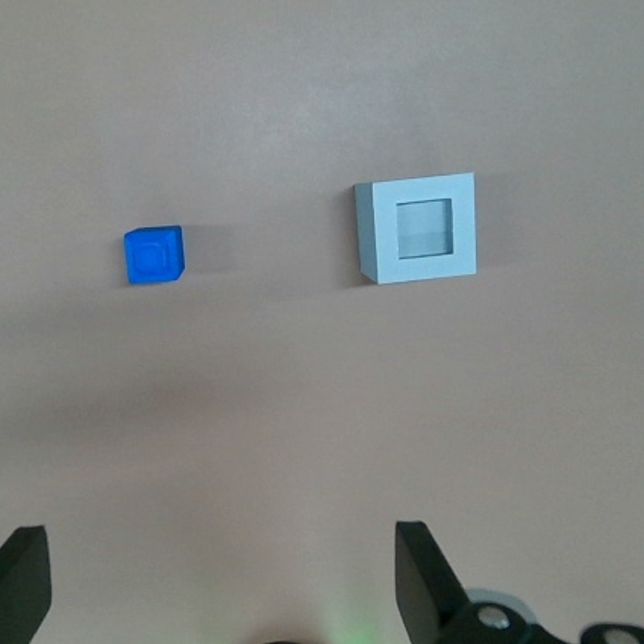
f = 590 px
Q1. Is the blue block located at column 417, row 223 still farther away than 84 centimetres along the line the tool tip is pointing?
A1. nope

Q2. Should the TCP slide left or right to align with the blue block located at column 417, row 223?
A2. The answer is right.

